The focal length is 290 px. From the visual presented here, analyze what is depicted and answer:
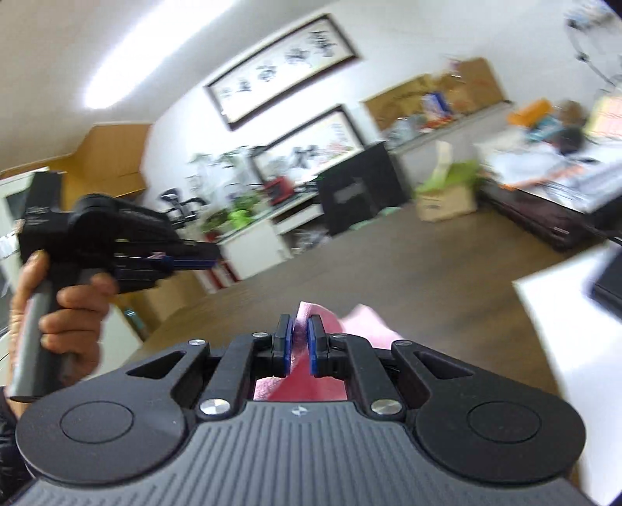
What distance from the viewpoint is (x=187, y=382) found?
0.067 metres

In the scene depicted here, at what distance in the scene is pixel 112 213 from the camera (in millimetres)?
169

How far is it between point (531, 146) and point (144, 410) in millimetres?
584

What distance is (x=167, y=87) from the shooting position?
184.3cm

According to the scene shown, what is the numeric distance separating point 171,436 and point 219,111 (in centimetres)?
248.8

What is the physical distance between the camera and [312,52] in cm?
179.8

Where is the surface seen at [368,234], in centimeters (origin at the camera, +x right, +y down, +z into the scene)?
(13.5, -4.4, 58.3)

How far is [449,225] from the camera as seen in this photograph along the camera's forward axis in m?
0.410

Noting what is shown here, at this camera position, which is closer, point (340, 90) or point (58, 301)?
point (58, 301)

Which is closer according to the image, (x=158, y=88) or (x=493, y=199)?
(x=493, y=199)

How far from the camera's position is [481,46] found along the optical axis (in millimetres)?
1109

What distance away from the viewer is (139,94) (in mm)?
1685

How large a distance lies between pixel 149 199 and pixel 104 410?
2955 mm

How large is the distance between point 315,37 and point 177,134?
1437 millimetres

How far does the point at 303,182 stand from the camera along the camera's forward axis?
2139mm

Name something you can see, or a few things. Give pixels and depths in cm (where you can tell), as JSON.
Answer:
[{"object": "counter", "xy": [389, 280], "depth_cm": 36.7}, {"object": "towel", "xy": [326, 319]}]

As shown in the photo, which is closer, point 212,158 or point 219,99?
point 219,99

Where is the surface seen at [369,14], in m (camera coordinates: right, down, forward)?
(0.516, -1.842, 1.592)
